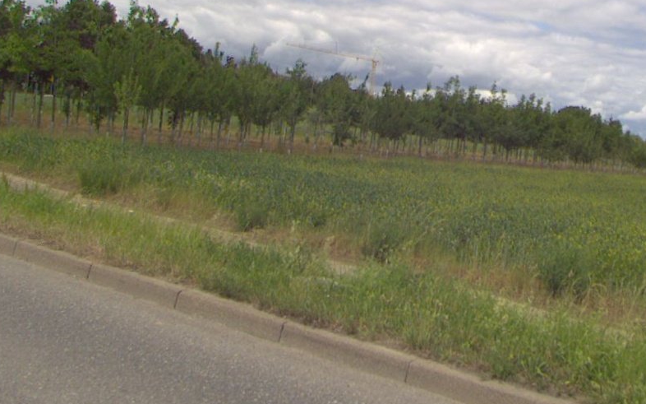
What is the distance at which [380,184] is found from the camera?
22.7 meters

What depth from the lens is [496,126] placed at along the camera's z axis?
60.6 m

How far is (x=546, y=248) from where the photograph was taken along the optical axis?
1341 cm

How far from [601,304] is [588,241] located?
192 centimetres

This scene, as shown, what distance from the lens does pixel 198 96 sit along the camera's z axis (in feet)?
125

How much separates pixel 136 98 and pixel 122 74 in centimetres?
287

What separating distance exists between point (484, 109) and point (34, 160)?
44628mm

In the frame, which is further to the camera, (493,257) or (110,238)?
(493,257)

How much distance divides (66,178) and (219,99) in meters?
19.0

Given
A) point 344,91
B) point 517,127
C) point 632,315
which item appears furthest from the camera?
point 517,127

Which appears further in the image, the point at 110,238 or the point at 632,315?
the point at 632,315

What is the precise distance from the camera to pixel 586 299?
12.0 metres

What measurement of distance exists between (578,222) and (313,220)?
618 centimetres

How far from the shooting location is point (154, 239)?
779cm

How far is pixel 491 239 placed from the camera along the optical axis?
1393 cm

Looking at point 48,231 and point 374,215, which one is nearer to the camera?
point 48,231

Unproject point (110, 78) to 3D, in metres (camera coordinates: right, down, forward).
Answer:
(-8.39, -4.81, 33.38)

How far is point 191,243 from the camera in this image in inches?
304

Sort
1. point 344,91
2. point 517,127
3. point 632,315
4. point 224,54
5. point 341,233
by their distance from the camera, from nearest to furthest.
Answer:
1. point 632,315
2. point 341,233
3. point 224,54
4. point 344,91
5. point 517,127

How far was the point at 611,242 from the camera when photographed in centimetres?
1537

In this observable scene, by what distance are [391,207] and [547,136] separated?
54.7 metres

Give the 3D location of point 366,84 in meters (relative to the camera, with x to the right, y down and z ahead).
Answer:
(2.72, -7.05, 49.99)

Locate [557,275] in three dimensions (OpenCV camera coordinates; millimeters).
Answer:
(3603, 1081, 12205)
